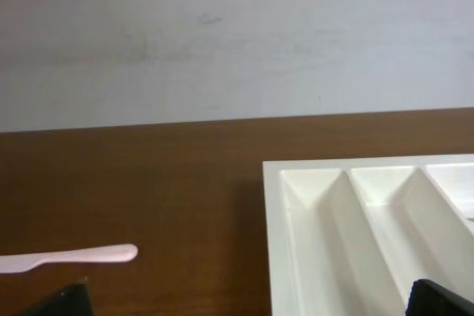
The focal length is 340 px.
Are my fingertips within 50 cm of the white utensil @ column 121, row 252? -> yep
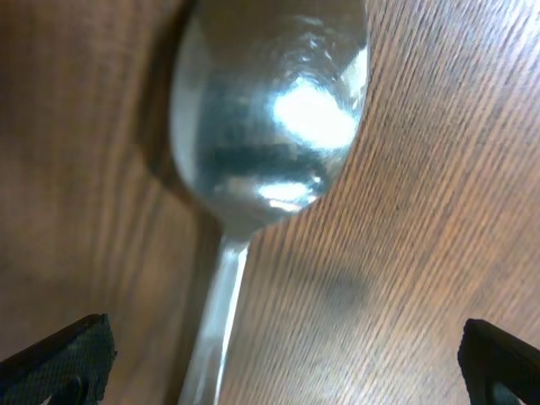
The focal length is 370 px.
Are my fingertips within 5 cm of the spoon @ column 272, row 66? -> nope
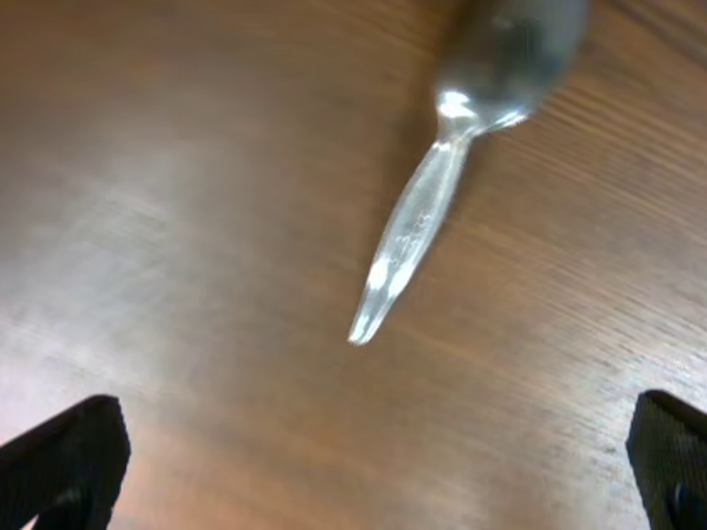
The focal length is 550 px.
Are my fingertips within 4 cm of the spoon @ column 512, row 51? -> nope
